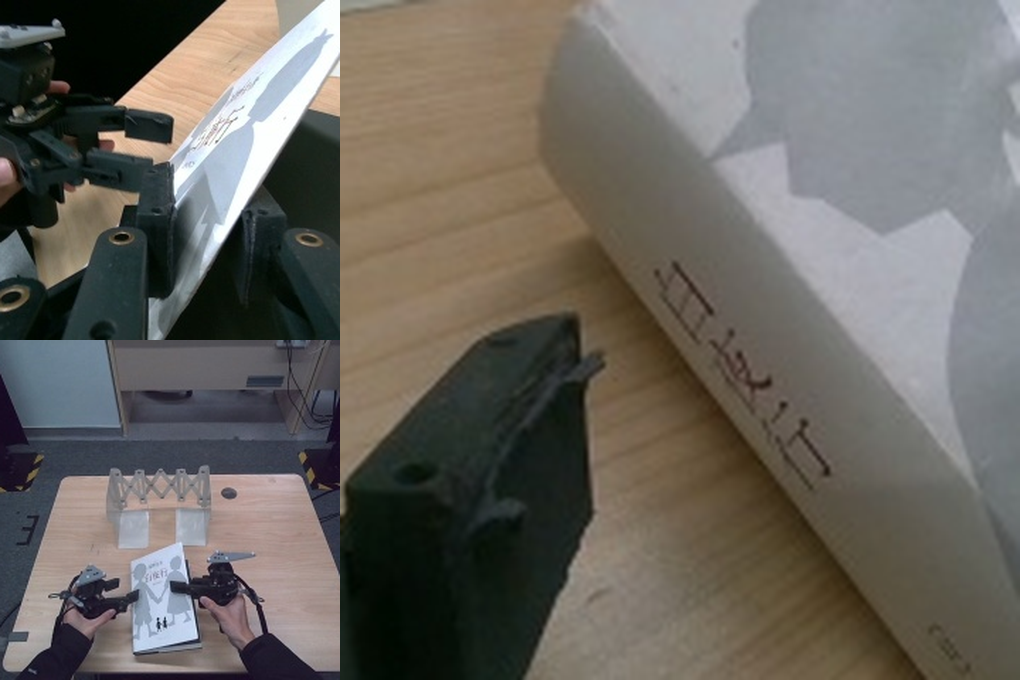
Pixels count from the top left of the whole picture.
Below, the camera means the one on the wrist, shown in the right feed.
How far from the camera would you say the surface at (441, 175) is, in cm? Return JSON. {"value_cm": 17.9}
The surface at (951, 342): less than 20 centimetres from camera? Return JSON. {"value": true}
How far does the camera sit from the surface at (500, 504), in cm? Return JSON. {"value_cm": 7.3}
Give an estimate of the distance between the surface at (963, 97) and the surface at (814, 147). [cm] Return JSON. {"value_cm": 2.2}
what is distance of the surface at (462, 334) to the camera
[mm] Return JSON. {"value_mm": 161}
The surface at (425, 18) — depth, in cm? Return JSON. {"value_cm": 20.2}
